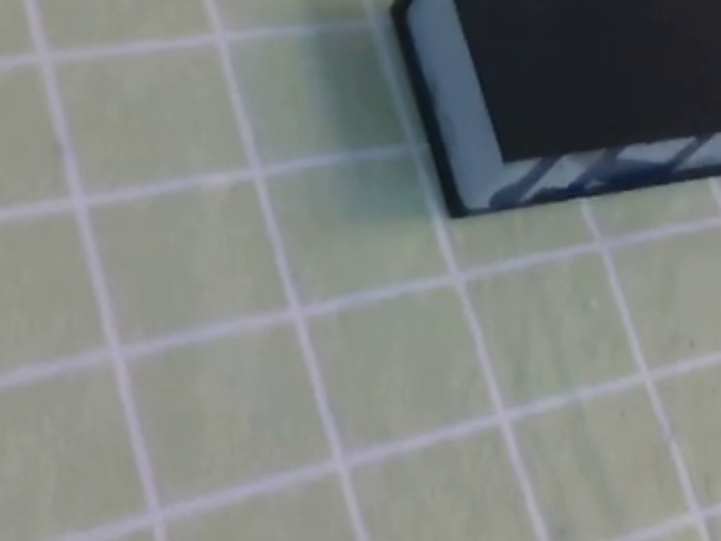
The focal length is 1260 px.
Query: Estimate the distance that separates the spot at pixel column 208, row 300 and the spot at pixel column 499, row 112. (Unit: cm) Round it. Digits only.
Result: 9
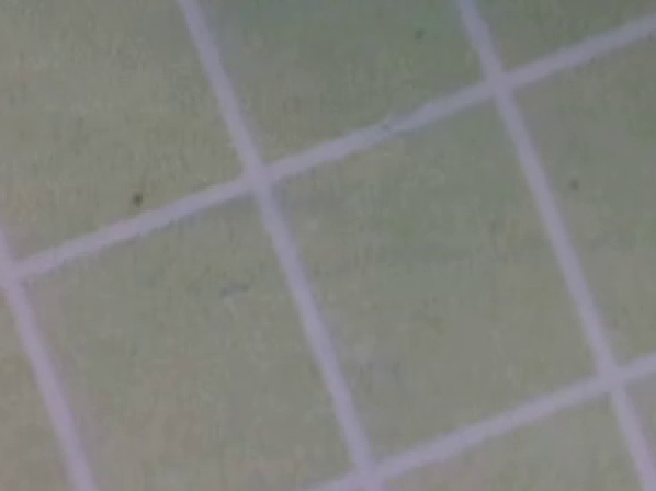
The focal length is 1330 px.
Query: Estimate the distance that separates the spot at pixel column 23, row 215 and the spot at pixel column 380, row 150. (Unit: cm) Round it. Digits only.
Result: 6
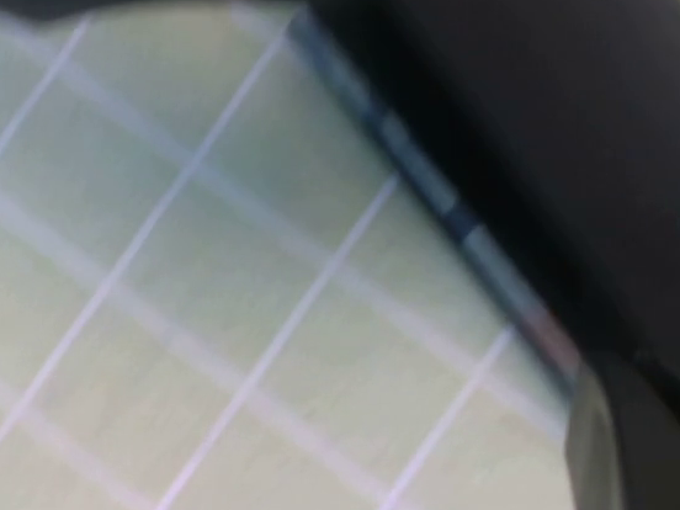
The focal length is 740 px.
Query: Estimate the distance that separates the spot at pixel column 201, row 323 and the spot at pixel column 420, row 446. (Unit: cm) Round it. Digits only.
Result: 7
